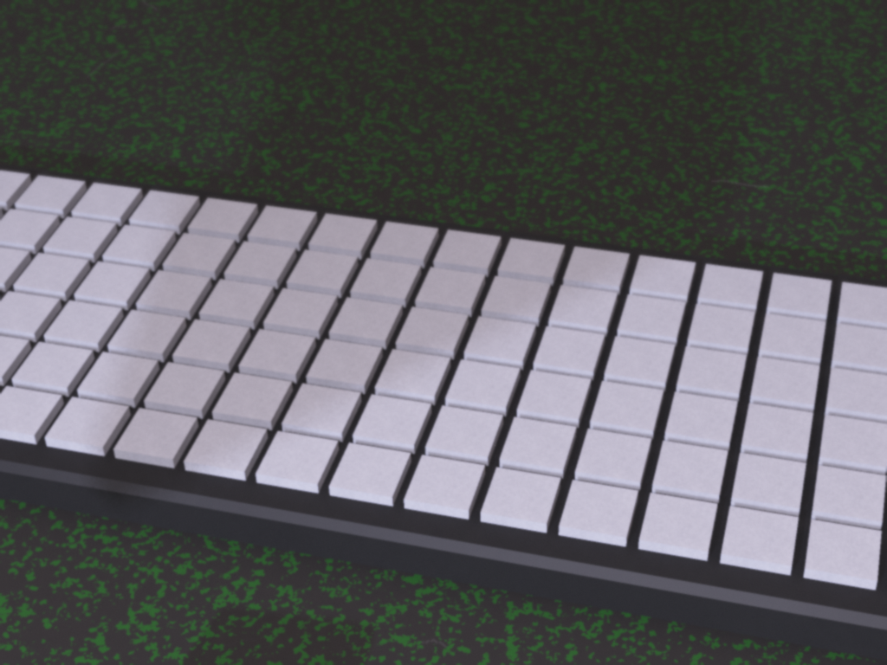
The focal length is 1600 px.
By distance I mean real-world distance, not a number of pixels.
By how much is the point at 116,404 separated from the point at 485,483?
0.10 metres

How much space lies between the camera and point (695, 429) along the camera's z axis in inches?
15.82

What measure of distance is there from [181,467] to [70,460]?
2.9cm

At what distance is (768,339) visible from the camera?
1.406 feet

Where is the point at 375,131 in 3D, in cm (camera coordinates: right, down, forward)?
(-2.3, -6.9, 54.9)

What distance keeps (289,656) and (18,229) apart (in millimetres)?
178

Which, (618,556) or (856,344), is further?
(856,344)

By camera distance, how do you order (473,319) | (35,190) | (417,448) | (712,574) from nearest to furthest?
(712,574), (417,448), (473,319), (35,190)

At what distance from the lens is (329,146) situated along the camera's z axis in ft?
1.78

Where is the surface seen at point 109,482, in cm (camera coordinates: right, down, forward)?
(-8.3, 3.7, 39.8)

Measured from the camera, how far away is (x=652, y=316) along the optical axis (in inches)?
17.24

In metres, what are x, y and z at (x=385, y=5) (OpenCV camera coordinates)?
(-0.022, -0.127, 0.621)

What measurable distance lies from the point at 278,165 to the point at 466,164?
6.3cm

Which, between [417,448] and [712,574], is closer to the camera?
[712,574]

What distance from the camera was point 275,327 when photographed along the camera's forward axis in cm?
44.1

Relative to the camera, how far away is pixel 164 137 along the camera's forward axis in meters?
0.55

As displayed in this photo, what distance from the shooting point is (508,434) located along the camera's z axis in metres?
0.41

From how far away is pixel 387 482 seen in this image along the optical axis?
39.0 cm

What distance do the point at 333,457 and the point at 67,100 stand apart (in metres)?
0.23

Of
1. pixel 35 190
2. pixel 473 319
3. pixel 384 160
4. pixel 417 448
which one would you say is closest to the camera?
pixel 417 448

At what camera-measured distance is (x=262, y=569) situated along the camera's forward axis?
1.287 ft

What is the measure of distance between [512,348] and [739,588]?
97mm
